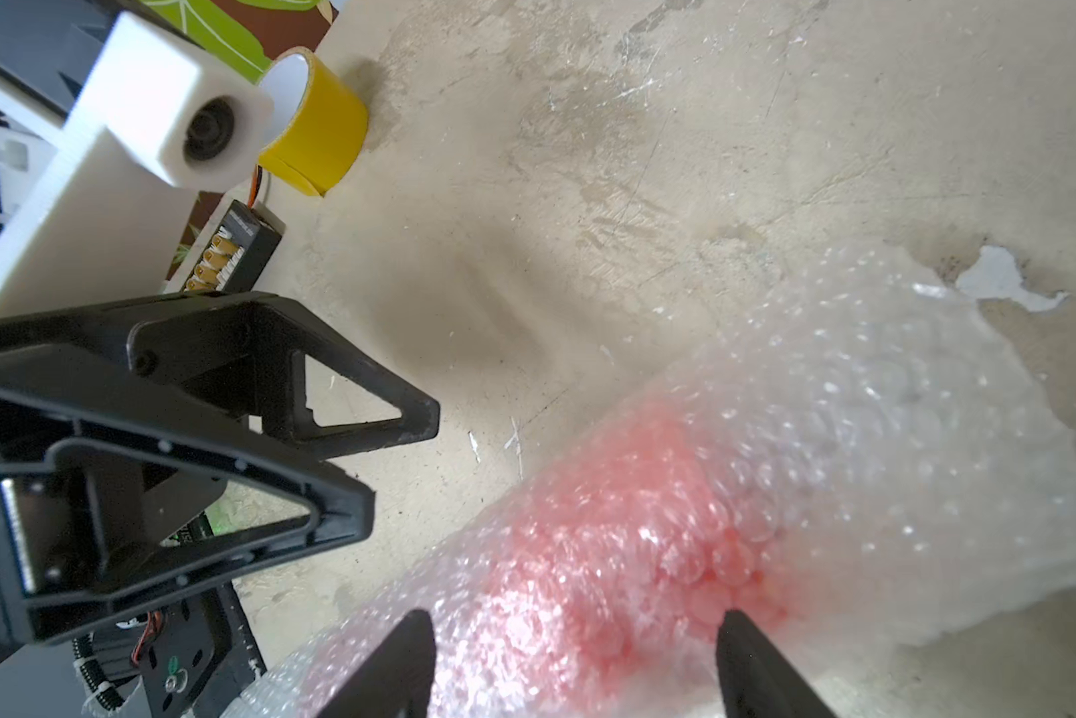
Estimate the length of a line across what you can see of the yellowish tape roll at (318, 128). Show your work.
Actual size ≈ 8.5 cm
Opposite edges: (263, 166), (343, 84)
Size in pixels = √((343 − 263)² + (166 − 84)²) = 115 px
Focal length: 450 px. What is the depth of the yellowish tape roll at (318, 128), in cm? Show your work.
Distance from the camera = focal length × actual size ÷ size in pixels = 450 × 8.5 ÷ 115 = 33.3 cm
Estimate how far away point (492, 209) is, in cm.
28.8
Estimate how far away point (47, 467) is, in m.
0.10
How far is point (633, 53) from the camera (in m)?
0.27
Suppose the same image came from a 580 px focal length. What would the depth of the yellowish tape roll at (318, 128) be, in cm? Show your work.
Distance from the camera = focal length × actual size ÷ size in pixels = 580 × 8.5 ÷ 115 = 42.9 cm
